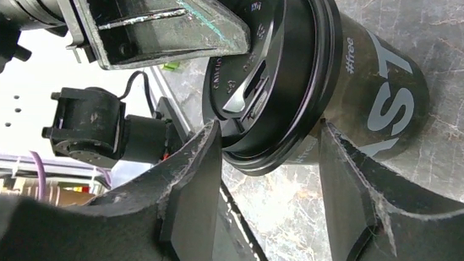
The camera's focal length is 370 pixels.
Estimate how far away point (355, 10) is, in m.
0.265
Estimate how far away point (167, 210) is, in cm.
7.2
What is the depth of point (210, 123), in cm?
14.1
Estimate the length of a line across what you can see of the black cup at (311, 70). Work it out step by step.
Physical size ~ 10.5 cm
Endpoints: (204, 85), (409, 58)
Apparent size = sqrt((409 - 204)**2 + (85 - 58)**2) = 207 px
